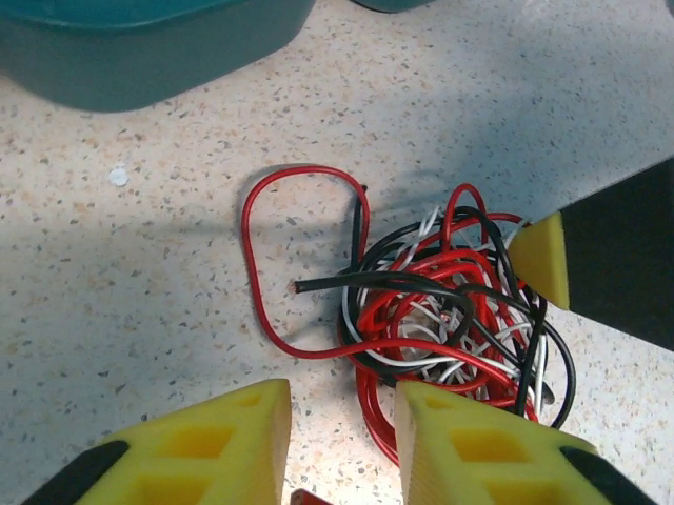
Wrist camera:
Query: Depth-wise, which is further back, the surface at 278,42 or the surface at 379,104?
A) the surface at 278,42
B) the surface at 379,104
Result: B
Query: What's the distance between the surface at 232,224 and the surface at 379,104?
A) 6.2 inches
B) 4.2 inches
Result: B
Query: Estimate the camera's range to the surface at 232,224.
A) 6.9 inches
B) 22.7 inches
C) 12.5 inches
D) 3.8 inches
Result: A
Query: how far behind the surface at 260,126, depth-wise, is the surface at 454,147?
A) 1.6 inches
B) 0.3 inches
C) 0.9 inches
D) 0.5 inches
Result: A
